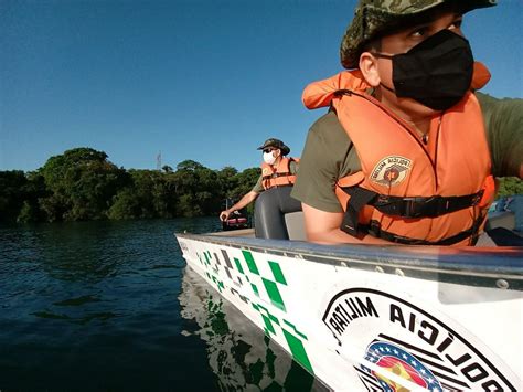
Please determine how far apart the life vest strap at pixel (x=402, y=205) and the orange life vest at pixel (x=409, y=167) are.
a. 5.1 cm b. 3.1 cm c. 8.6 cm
c

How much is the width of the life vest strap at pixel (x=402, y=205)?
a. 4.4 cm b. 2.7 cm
a

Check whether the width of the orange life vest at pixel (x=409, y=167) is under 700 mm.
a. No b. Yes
b

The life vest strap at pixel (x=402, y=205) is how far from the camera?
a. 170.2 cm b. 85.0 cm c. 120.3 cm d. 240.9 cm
b

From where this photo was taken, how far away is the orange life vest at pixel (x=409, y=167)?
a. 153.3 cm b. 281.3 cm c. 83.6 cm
c

